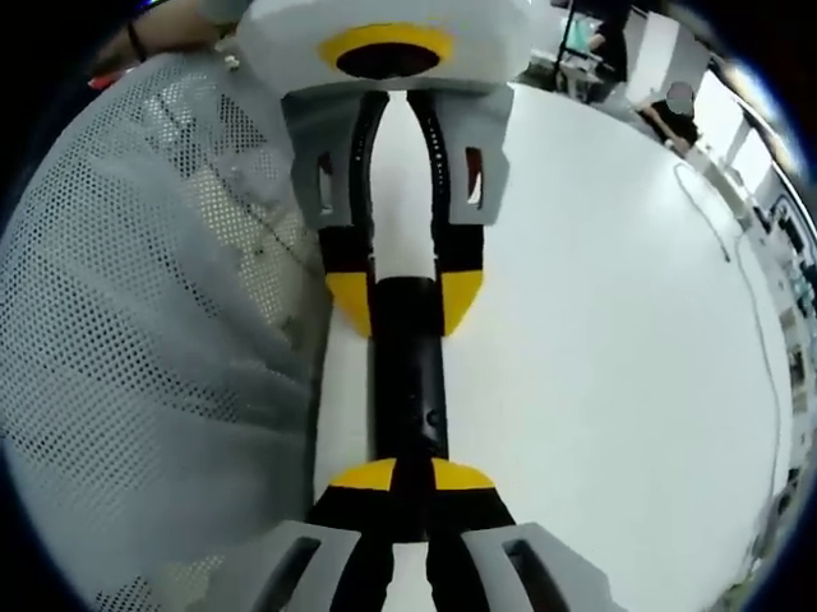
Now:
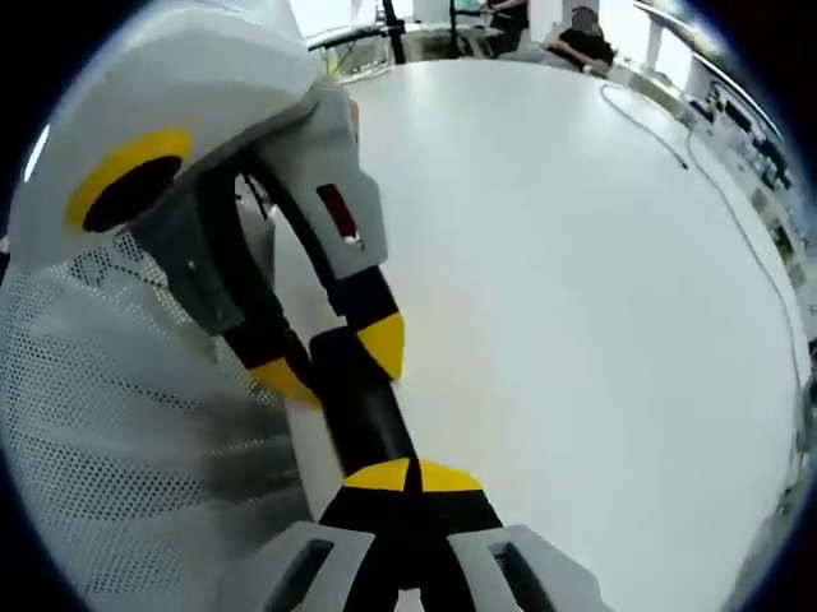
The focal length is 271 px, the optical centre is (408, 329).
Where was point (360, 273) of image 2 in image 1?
[469, 226]
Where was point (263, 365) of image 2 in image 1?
[344, 273]
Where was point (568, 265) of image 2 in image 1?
[606, 298]
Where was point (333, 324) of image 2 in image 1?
[399, 273]
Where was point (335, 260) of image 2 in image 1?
[454, 207]
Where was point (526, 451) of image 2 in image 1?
[535, 438]
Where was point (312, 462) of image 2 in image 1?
[337, 388]
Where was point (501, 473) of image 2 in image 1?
[509, 450]
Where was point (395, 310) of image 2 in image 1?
[479, 268]
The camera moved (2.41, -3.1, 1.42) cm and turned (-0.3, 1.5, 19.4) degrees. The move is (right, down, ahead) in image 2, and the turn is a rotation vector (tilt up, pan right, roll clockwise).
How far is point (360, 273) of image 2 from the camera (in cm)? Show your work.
Same point in image 1: (469, 226)
Lens distortion: small
Corrected for the turn = (469, 226) rotated by (0.3, -1.5, -19.4) degrees = (424, 212)
Shift in x = 424 - 360 = 64 px
Pixels from centre = 424 - 408 = 16 px
Depth = (focal length * move right - pixels from centre * move ahead) / shift = (271 * 2.41 - 16 * 1.42) / 64 = (653.11 - 22.72) / 64 = 630.39 / 64 = 9.8 cm
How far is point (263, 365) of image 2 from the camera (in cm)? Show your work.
Same point in image 1: (344, 273)
Lens distortion: too large to triangulate
Depth ~ 11.1 cm
